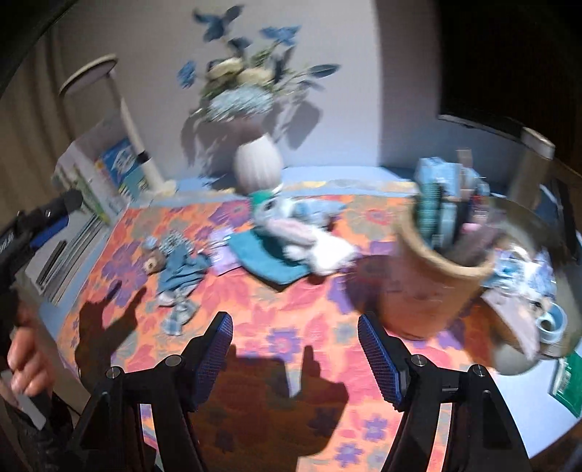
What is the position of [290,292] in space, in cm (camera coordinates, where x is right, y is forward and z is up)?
(-0.4, 27.4, -4.3)

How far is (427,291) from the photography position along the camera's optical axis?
14.6 centimetres

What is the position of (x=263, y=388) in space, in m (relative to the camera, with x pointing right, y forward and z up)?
(-0.030, 0.199, -0.134)

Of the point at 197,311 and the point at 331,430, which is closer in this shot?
the point at 331,430

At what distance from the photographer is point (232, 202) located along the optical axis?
434mm

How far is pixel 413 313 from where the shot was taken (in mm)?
173

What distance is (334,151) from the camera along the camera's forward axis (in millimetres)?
465

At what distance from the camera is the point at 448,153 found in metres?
0.38

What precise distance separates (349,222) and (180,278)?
0.868ft

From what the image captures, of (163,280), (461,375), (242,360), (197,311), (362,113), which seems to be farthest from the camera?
(362,113)

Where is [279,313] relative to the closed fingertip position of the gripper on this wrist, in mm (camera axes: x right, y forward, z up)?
(-18, 128, -29)

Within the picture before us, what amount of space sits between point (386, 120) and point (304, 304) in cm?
40.5

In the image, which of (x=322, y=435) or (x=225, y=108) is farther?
(x=225, y=108)

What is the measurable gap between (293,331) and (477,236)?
0.657 feet

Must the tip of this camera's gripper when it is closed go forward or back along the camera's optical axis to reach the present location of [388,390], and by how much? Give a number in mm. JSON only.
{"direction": "back", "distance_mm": 58}

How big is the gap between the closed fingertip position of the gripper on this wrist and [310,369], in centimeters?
11.0

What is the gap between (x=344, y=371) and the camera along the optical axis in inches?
7.81

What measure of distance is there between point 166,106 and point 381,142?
0.54 metres

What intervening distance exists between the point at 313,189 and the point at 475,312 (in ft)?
1.13

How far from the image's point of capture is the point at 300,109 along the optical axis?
40.1 cm

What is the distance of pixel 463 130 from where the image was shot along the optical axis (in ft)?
1.07

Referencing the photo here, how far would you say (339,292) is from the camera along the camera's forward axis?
261 mm

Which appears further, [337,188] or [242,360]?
[337,188]

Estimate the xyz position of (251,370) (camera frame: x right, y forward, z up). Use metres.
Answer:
(-0.044, 0.213, -0.120)

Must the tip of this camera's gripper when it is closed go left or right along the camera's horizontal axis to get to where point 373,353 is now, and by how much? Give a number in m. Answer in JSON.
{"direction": "right", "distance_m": 0.036}

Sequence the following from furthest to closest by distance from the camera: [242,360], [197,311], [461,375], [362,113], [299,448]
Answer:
[362,113]
[197,311]
[242,360]
[299,448]
[461,375]

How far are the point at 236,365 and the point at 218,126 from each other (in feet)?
1.69
